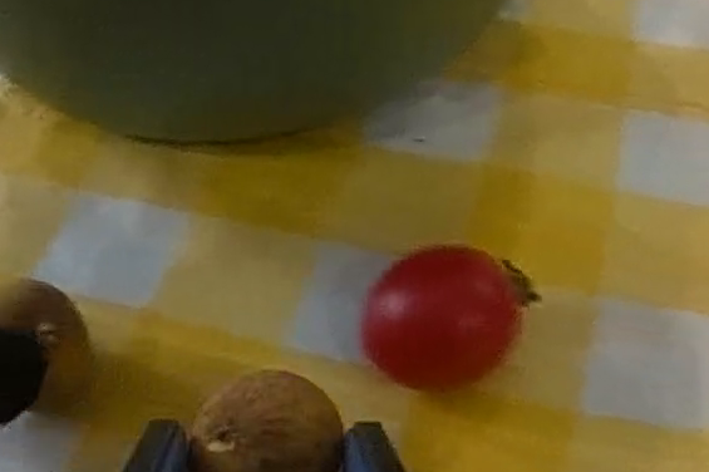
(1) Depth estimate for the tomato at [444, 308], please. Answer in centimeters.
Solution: around 17.2 cm
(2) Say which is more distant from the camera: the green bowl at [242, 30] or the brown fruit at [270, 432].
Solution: the green bowl
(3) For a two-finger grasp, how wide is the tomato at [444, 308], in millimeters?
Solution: around 28 mm
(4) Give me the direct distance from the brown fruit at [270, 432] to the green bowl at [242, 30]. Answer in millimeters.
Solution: around 76 mm
